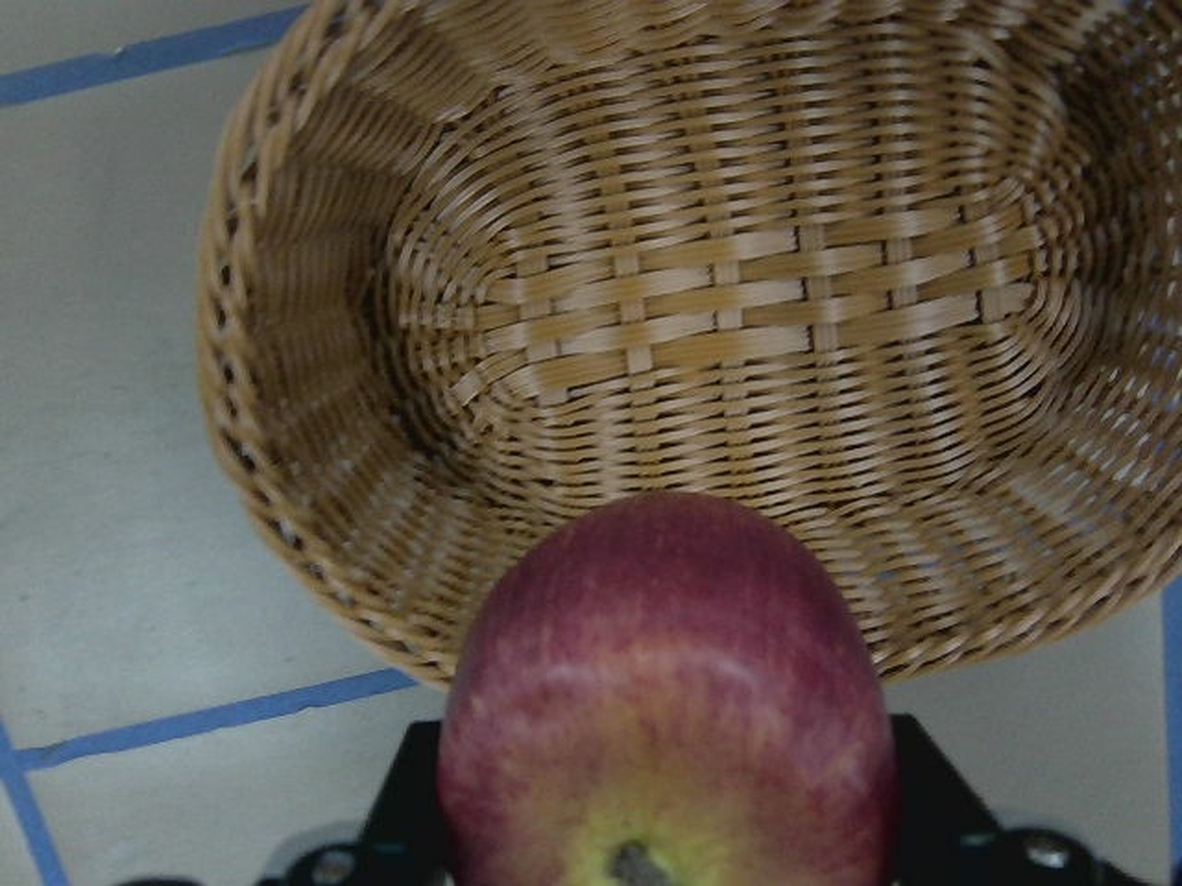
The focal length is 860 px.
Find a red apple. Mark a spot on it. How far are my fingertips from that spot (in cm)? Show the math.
Where the fingertips would meet: pixel (657, 752), depth ~ 16.0 cm
Red apple: pixel (667, 715), depth ~ 11.6 cm
Ahead = object depth - fingertip depth = 11.6 - 16.0 = -4.4 cm
Right of the fingertips ~ -0.2 cm
Down from the fingertips ~ -2.1 cm
Total distance = sqrt(ahead**2 + right**2 + down**2) = sqrt((-4.4)**2 + (-0.2)**2 + (-2.1)**2) = 4.9 cm
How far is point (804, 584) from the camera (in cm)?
13.8
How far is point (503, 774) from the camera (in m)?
0.12
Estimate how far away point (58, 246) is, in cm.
29.3
